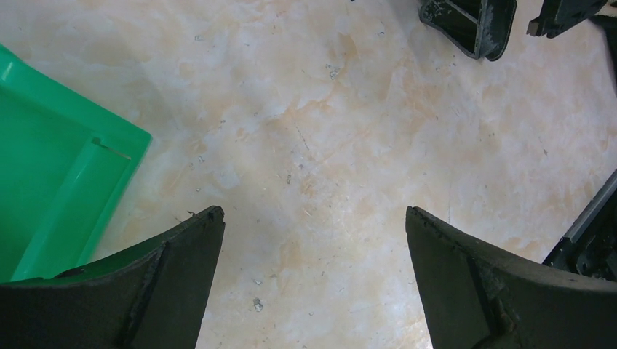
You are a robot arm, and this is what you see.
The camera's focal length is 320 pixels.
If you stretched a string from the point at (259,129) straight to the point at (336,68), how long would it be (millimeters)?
Straight line: 76 mm.

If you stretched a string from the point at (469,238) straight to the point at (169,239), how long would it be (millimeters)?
Straight line: 99 mm.

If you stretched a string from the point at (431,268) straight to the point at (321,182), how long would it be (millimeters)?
Straight line: 121 mm.

